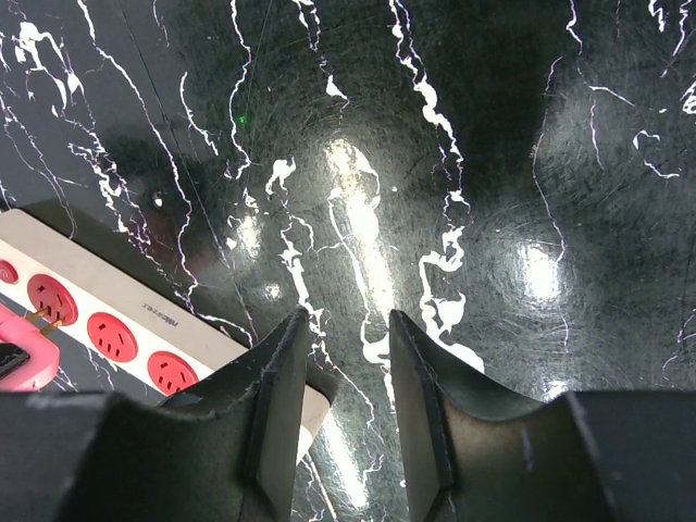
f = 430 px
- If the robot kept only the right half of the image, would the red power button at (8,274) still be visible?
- No.
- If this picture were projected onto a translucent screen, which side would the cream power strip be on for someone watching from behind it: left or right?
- Right.
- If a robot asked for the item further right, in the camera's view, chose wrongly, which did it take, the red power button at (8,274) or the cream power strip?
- The red power button.
